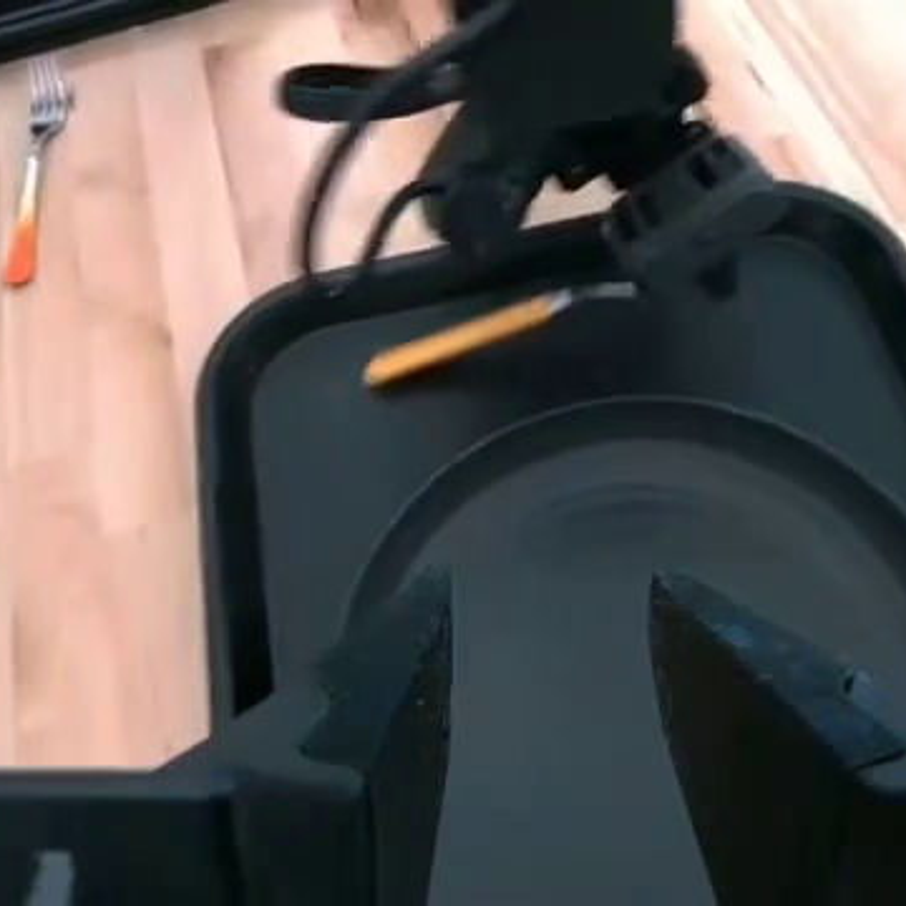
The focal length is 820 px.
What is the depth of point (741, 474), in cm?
36.3
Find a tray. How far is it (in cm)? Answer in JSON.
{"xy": [824, 353], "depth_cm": 40.0}
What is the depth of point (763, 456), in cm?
36.0
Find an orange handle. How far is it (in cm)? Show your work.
Location: (449, 343)
Opposite edges: (365, 374), (555, 306)
Size in the image = √((555 − 365)² + (374 − 306)²) = 202 px
Actual size ≈ 10.1 cm
Depth = focal length × actual size ÷ size in the image = 820 × 10.1 ÷ 202 = 41.0 cm
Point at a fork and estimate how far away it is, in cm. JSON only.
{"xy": [51, 89], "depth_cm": 54.2}
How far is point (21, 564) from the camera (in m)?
0.39
